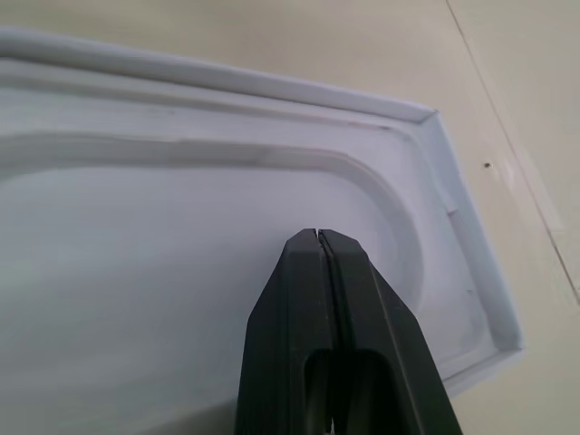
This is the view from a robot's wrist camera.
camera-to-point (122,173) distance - 0.085 metres
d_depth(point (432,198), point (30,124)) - 0.062 metres
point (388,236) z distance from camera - 0.120 metres
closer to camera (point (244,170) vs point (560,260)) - Point (244,170)
